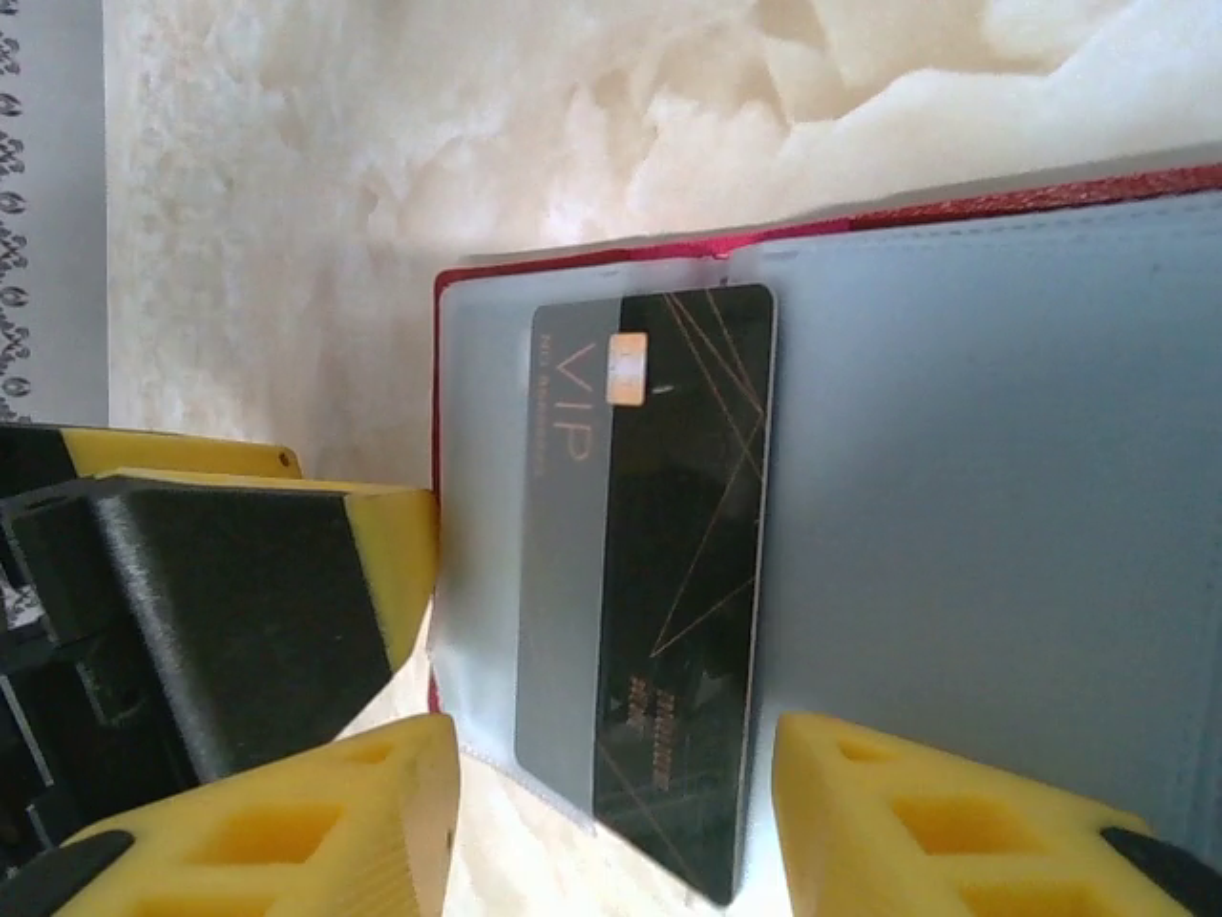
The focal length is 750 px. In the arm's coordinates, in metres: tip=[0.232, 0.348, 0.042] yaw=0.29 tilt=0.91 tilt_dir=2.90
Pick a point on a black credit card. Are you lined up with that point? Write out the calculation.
Black credit card: at (661, 575)
Where the gripper would land if lowered vertically: (719, 711)
Gap right in the image ≈ -0.011 m
Gap up in the image ≈ 0.018 m
Image right, in the arm's axes = (cos(yaw), sin(yaw)) = (cos(0.29), sin(0.29)) = (0.958, 0.286)
Image up, in the arm's axes = (-sin(yaw), cos(yaw)) = (-0.286, 0.958)
Move = gap right × image right + gap up × image up = -0.011 × (0.958, 0.286) + 0.018 × (-0.286, 0.958) = (-0.016, 0.014) m
New position = tip + move = (0.232, 0.348) + (-0.016, 0.014) = (0.216, 0.362) m
Distance to move = √((-0.016)² + 0.014²) = 0.021 m
Lined up (within 0.02 m)? 0.021 ≥ 0.02, so no
